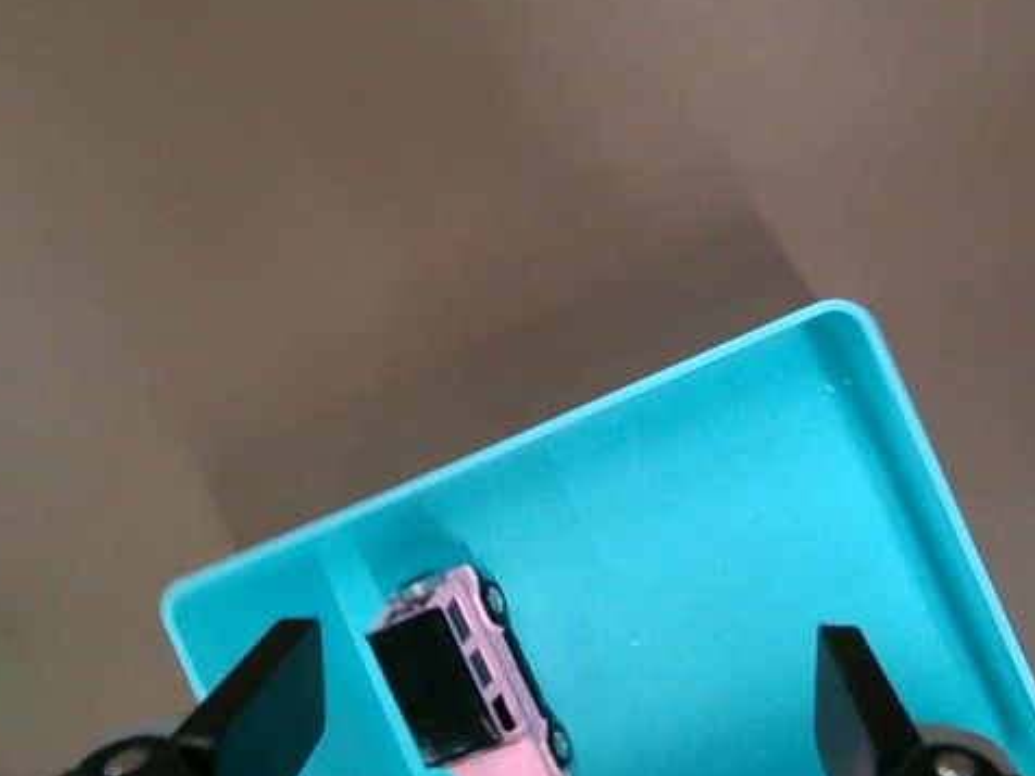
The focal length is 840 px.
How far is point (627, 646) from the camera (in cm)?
42.5
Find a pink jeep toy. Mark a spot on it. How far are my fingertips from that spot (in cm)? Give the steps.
Where the fingertips would meet: pixel (576, 642), depth: about 16.4 cm
Pink jeep toy: pixel (444, 646), depth: about 38.5 cm
Forward = object depth - fingertip depth = 38.5 - 16.4 = 22.1 cm
Right of the fingertips: about -7.5 cm
Down from the fingertips: about 8.3 cm
Straight-line distance = sqrt(forward^2 + right^2 + down^2) = sqrt(22.1^2 + (-7.5)^2 + 8.3^2) = 24.8 cm
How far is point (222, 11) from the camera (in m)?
0.448
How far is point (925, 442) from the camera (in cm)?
29.6
